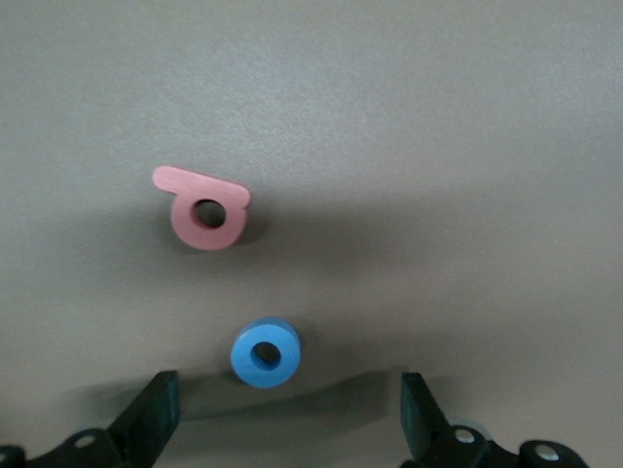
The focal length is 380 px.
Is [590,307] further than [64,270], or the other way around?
[590,307]

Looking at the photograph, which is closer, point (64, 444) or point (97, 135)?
point (64, 444)

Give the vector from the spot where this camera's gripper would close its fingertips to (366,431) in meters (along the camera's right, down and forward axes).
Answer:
(0.032, 0.017, -0.010)

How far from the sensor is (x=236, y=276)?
139 mm

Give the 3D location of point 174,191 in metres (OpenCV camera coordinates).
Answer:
(-0.047, -0.016, 0.127)

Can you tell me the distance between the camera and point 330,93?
13.2 cm

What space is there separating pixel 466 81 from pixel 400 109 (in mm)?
27

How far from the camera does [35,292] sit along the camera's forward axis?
133 mm

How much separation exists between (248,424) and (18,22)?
16.0 cm

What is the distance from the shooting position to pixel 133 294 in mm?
136

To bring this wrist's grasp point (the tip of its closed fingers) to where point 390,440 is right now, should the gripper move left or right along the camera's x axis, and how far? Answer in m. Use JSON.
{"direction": "right", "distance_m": 0.042}

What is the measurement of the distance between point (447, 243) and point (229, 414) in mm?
108

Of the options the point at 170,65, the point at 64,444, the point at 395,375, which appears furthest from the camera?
the point at 395,375

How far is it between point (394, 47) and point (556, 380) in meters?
0.150

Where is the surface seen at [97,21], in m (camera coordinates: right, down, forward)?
(-0.071, -0.071, 0.122)

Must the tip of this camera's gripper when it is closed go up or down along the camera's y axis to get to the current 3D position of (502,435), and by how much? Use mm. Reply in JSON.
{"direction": "down", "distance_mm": 22}

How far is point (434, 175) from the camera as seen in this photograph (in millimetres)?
140

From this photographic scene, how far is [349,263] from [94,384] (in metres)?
0.106

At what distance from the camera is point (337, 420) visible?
0.498ft

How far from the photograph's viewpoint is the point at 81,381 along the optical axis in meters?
0.139

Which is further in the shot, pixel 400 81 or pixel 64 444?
pixel 400 81

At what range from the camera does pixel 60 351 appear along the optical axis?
0.137 meters

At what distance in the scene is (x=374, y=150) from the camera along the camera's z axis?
0.449 ft

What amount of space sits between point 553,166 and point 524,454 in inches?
4.08

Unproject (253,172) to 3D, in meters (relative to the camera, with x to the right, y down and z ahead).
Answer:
(-0.022, -0.023, 0.134)

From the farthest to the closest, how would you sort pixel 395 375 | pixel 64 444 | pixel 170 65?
pixel 395 375 → pixel 170 65 → pixel 64 444

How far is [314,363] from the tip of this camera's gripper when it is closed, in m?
0.024
